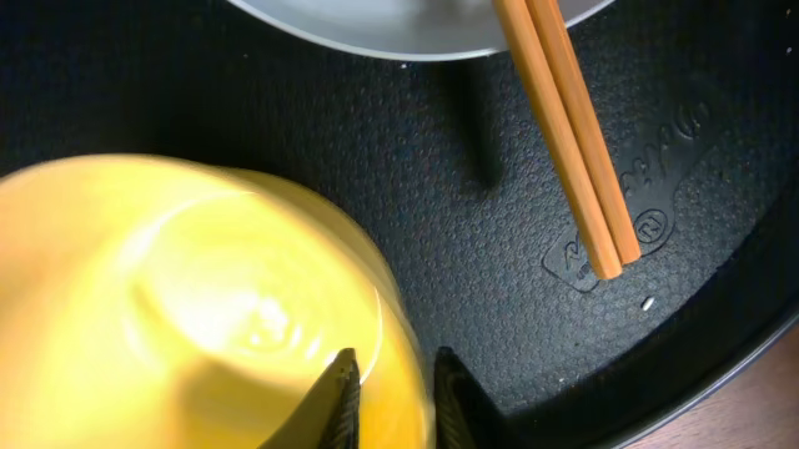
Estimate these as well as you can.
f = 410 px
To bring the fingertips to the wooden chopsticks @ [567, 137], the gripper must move 4.5 cm right, 4.6 cm up and 3.5 cm forward.
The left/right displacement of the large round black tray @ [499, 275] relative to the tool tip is 3.9 cm right.
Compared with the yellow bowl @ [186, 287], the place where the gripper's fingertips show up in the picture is lower.
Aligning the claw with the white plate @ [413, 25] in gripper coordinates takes 0.5 cm right and 7.3 cm up.
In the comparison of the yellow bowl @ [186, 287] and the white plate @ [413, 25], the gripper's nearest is the yellow bowl.
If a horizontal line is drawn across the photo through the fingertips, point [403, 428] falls below it.
